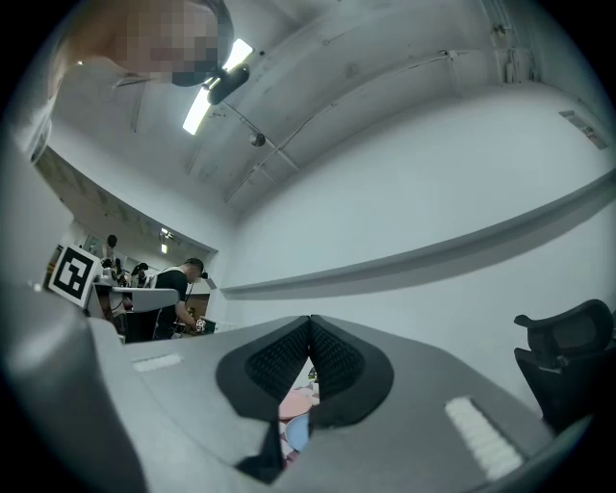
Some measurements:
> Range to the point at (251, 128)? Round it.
Approximately 135 centimetres
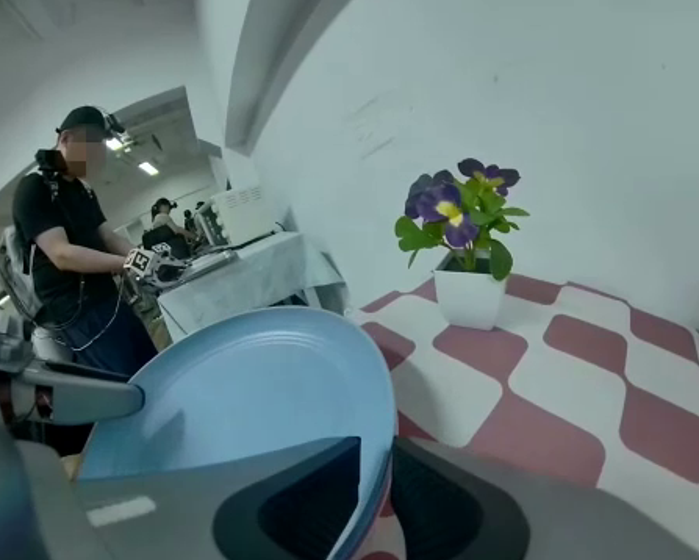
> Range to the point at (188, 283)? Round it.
Approximately 75 centimetres
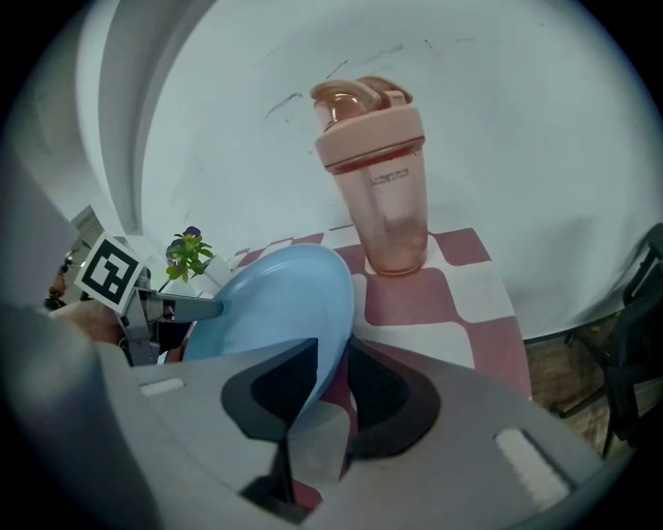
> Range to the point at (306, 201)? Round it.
Approximately 30 centimetres
